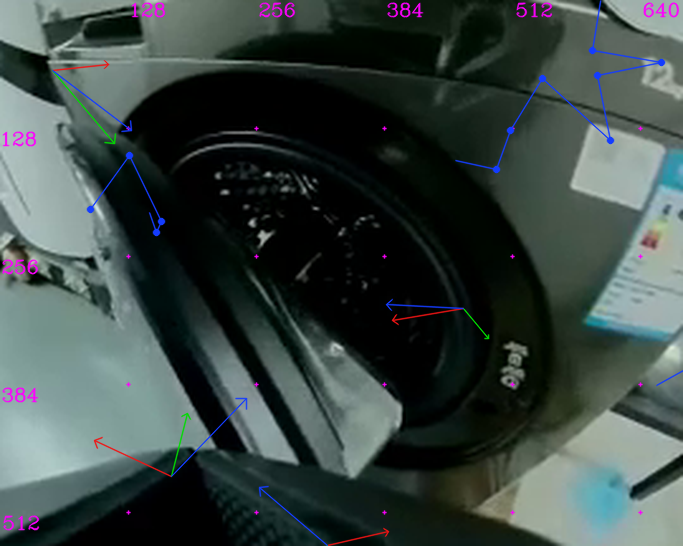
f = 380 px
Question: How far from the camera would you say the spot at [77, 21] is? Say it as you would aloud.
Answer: Twenty-four centimetres.

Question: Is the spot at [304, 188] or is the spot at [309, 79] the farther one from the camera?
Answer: The spot at [304, 188].

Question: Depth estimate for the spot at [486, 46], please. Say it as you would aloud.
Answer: Sixteen centimetres.

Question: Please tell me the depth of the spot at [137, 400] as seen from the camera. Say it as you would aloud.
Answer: Seventy-six centimetres.

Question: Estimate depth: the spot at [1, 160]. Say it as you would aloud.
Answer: Fifty-seven centimetres.

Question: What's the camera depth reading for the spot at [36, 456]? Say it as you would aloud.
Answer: Sixty-two centimetres.

